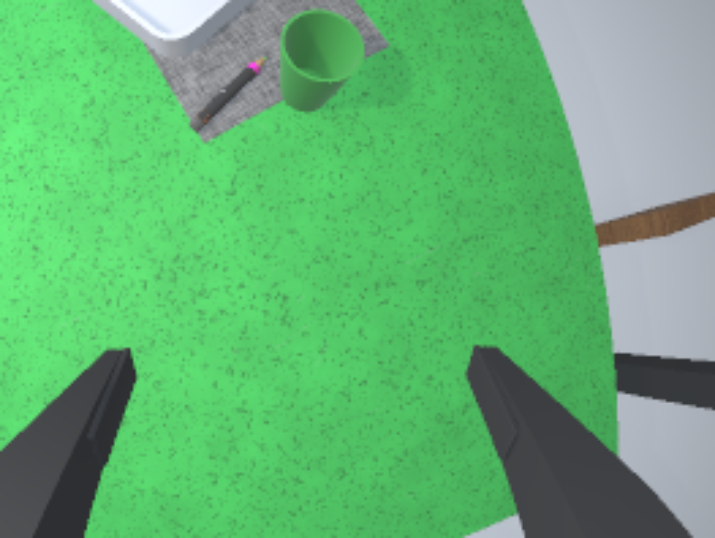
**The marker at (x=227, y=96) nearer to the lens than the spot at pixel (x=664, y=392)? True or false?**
True

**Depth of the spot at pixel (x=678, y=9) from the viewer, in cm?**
192.7 cm

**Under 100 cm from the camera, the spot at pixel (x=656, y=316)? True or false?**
False

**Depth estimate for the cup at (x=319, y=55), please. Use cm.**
42.4 cm

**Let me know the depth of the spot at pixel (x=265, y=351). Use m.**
0.428 m

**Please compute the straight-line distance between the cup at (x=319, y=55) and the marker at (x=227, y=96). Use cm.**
10.0 cm

